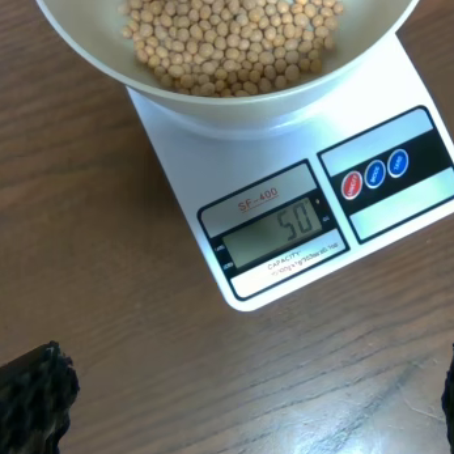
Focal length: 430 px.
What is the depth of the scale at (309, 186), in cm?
24.0
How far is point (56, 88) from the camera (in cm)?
26.3
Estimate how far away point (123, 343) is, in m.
0.243
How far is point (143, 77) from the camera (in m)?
0.210
